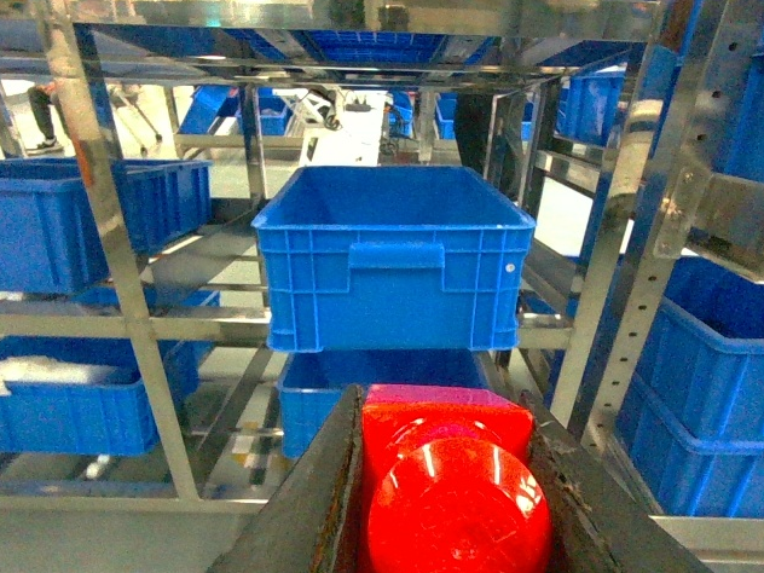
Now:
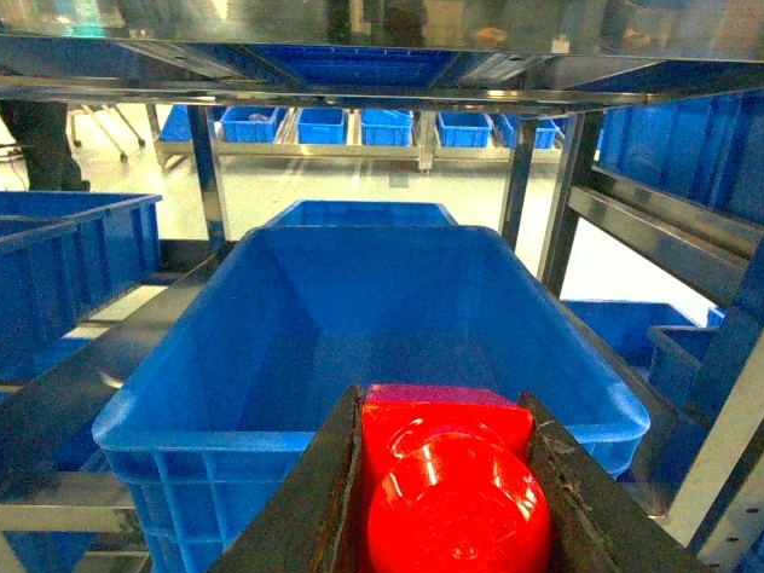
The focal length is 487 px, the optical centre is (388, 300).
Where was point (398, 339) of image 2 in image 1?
hidden
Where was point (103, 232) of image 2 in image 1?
[177, 182]
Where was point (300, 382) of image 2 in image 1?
hidden
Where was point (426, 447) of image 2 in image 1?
on the gripper
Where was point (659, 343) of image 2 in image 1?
hidden
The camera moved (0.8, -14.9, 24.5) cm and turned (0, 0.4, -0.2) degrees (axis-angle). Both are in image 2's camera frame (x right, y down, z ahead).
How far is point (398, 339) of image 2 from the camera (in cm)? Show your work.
Match in image 1: hidden, so can't triangulate
Depth by eye ≈ 70.8 cm
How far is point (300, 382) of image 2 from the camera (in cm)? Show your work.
Match in image 1: hidden, so can't triangulate
Depth by eye ≈ 61.0 cm
